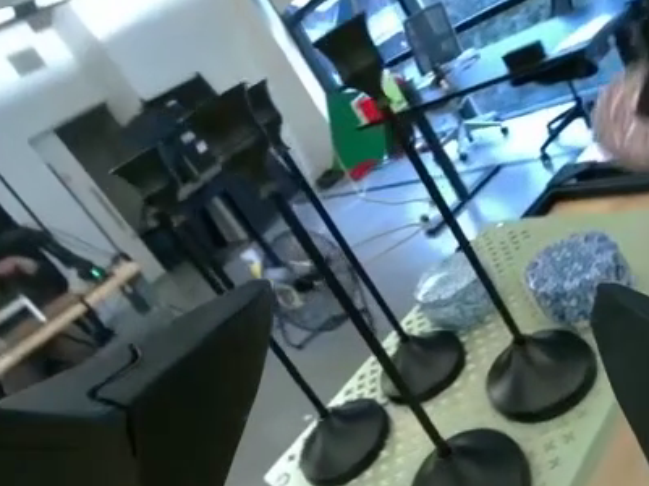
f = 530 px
**Suppose you drive the end effector forward by 50 cm. Would you still come up short of the grey speckled puck seen at 450,295?**
No.

**Please say if the grey speckled puck seen at 450,295 is on the left or right of the tool.**
Right.

